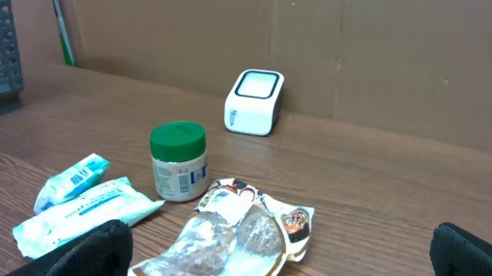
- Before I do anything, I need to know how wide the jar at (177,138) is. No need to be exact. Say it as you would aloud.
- sixty-two millimetres
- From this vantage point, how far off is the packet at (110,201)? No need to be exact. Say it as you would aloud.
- three hundred forty-five millimetres
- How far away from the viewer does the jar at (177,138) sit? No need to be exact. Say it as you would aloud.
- three hundred sixty-nine millimetres
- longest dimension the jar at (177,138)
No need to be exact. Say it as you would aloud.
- ninety-nine millimetres
